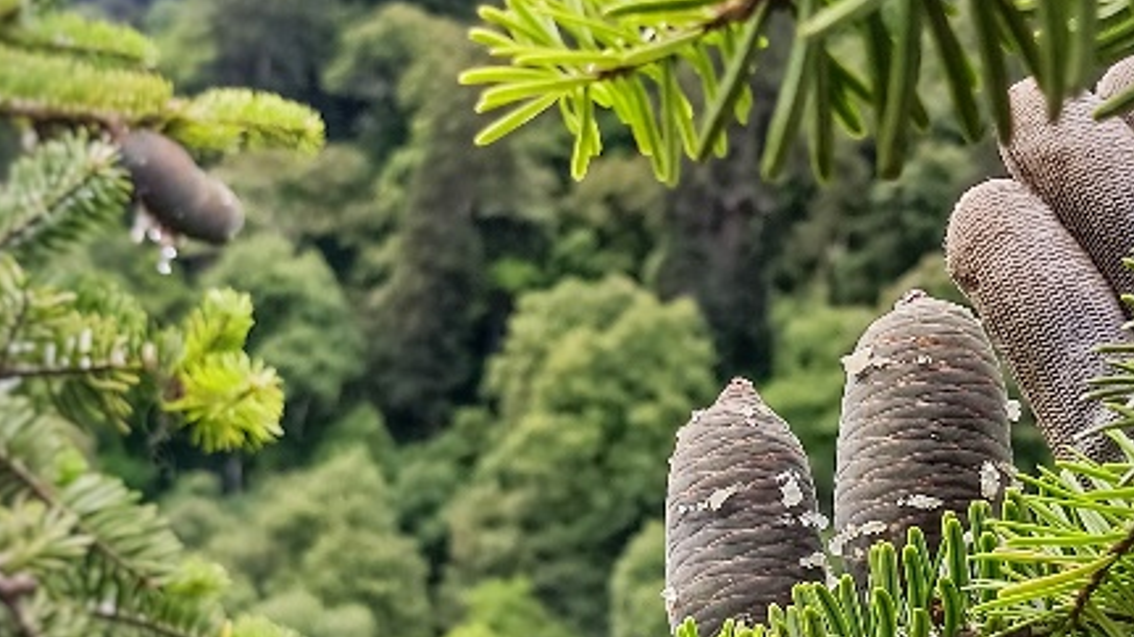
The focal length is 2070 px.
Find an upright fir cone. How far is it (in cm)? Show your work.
Position in the image: (738, 517)
Endpoints: (730, 622), (748, 382)
Size in the image = sqrt((748 - 730)**2 + (622 - 382)**2) = 241 px
Physical size ~ 6.5 cm
Distance = focal length * physical size / size in the image = 2070 * 6.5 / 241 = 55.8 cm
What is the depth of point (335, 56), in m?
0.697
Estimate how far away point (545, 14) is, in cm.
34.6
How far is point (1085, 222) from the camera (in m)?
0.565
